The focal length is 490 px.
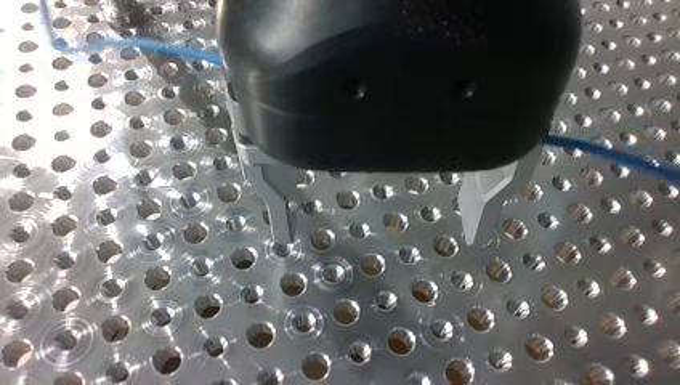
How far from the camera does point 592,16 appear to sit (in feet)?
0.842

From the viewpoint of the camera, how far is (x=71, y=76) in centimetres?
21.0

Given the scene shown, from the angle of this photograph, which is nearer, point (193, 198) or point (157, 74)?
point (193, 198)

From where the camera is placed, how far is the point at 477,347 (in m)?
0.157

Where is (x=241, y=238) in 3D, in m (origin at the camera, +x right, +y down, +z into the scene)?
(-0.037, 0.011, 0.173)

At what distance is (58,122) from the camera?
0.195m

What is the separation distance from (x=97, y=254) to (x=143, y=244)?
0.015 meters

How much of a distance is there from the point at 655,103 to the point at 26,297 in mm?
266

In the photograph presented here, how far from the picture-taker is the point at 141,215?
0.577ft

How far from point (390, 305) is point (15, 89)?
17.8cm

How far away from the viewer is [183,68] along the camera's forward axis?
0.711 feet

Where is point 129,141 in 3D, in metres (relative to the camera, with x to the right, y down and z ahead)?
(-0.085, -0.026, 0.193)

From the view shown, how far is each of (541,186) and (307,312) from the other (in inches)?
4.15

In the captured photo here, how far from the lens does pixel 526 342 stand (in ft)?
0.524

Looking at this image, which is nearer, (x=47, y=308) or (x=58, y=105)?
(x=47, y=308)

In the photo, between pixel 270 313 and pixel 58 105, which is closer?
pixel 270 313

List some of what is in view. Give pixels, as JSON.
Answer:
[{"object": "cable", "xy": [613, 154]}]

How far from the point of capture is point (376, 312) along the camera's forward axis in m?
0.162
